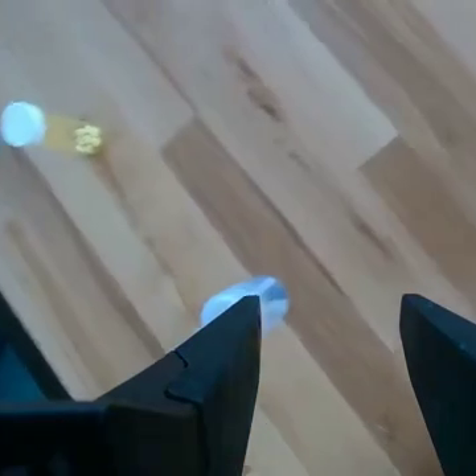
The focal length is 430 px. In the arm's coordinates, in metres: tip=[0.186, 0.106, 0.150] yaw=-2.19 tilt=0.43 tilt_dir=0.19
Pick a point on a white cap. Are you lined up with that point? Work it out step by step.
White cap: pixel (21, 123)
Spot straight below the gripper: (398, 250)
Offset right in the picture ≈ -0.217 m
Offset up in the picture ≈ 0.076 m
Picture right, in the arm's axes = (cos(yaw), sin(yaw)) = (cos(-2.19), sin(-2.19)) = (-0.580, -0.814)
Picture up, in the arm's axes = (-sin(yaw), cos(yaw)) = (0.814, -0.580)
Move = offset right × picture right + offset up × picture up = -0.217 × (-0.580, -0.814) + 0.076 × (0.814, -0.580) = (0.188, 0.133) m
Goal = tip + move = (0.186, 0.106) + (0.188, 0.133) = (0.374, 0.239) m
Distance to move = √(0.188² + 0.133²) = 0.230 m
Lined up (within 0.02 m)? 0.230 ≥ 0.02, so no
